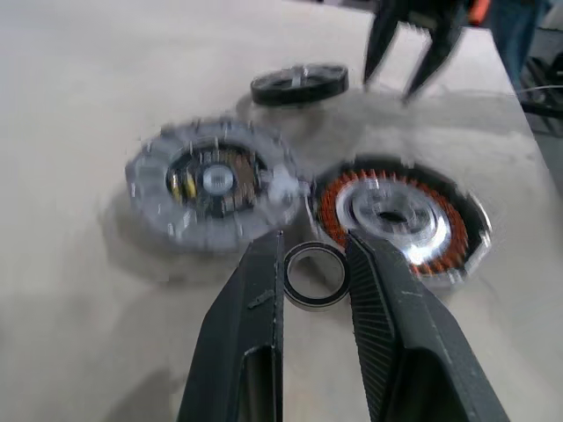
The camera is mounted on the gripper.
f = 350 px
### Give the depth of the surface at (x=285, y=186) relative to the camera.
~17.5 cm

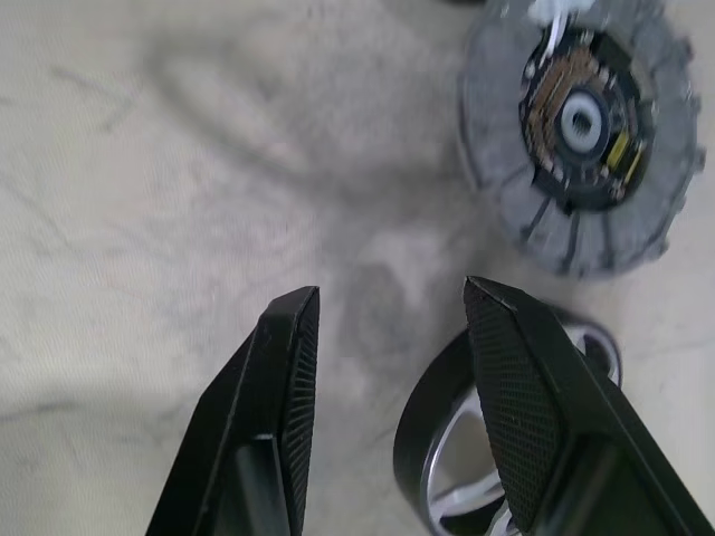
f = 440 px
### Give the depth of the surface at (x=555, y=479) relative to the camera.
~6.1 cm

